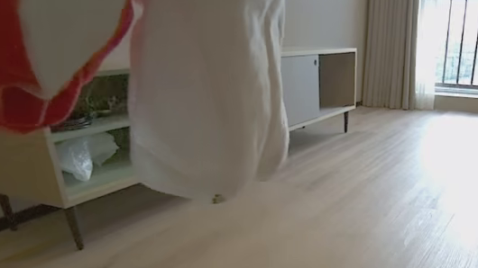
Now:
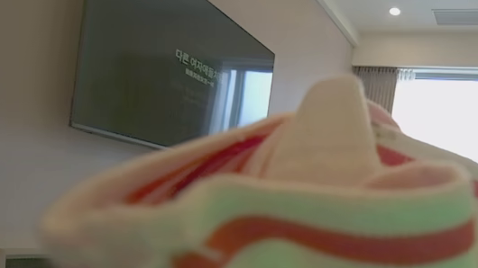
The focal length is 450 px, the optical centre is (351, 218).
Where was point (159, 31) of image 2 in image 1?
out of view
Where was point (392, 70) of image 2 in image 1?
out of view
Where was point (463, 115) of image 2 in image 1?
out of view
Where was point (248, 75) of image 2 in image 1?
out of view
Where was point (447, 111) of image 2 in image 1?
out of view
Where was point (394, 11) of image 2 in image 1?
out of view
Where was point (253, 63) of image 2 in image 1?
out of view
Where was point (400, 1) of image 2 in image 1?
out of view
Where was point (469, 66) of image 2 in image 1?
out of view
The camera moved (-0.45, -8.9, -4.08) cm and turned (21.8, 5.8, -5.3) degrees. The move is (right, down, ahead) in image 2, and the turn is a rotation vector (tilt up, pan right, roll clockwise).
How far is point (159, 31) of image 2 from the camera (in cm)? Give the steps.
Match in image 1: out of view, so can't triangulate
Depth ≈ 175.7 cm
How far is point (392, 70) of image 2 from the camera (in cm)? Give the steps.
Match in image 1: out of view, so can't triangulate
Depth ≈ 369.0 cm
